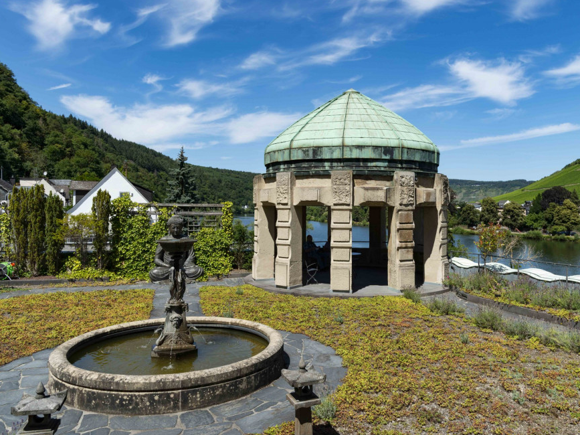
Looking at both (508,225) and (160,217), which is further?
(508,225)

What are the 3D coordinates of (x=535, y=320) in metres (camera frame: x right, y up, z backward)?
(6.93, -2.89, -11.43)

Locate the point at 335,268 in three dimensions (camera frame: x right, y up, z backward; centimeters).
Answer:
(161, -179, -1441)

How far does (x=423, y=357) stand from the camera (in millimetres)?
8465

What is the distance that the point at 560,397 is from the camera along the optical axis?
6603mm

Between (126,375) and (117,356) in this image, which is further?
(117,356)

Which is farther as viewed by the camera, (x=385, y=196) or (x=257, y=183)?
(x=257, y=183)

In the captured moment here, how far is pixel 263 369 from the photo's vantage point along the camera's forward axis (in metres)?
7.26

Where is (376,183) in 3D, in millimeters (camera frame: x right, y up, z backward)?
(3131, 1216, -14676)

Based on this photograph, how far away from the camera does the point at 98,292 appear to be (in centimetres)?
1527

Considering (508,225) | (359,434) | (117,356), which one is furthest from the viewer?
(508,225)

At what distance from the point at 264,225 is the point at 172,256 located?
29.1 ft

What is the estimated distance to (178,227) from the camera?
7930 mm

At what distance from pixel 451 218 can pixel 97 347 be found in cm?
6683

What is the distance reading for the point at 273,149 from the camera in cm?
1635

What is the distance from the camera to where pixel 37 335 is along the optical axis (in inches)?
402

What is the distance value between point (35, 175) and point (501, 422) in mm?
68387

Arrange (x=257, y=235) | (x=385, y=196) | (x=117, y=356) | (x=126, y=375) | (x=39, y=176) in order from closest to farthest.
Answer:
(x=126, y=375)
(x=117, y=356)
(x=385, y=196)
(x=257, y=235)
(x=39, y=176)

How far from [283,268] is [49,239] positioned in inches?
414

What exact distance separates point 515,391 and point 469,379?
79cm

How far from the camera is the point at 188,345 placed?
8250 mm

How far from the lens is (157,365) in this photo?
7704 mm

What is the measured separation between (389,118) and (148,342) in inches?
478
